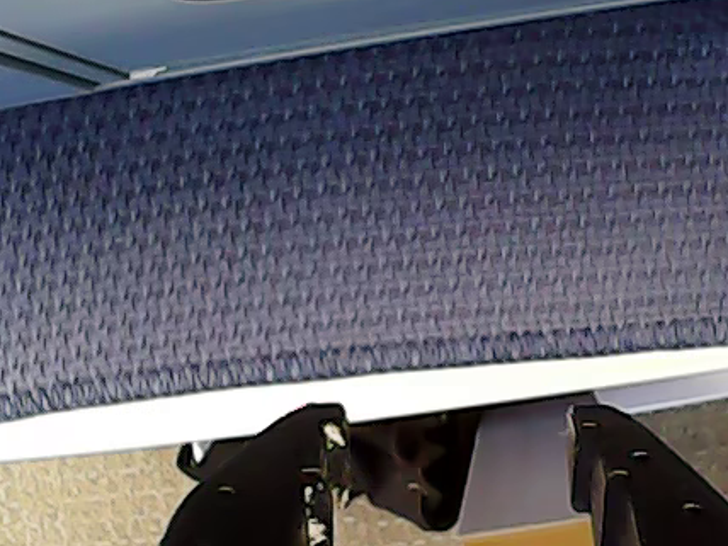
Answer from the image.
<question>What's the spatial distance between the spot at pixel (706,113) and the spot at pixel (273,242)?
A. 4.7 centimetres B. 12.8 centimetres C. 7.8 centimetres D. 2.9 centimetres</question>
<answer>B. 12.8 centimetres</answer>
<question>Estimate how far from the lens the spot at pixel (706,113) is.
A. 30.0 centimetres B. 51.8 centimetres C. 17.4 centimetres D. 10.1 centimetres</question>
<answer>A. 30.0 centimetres</answer>
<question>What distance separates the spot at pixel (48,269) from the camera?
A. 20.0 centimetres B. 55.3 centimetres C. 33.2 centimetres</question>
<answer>C. 33.2 centimetres</answer>
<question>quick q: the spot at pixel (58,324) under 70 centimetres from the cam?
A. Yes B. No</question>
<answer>A. Yes</answer>
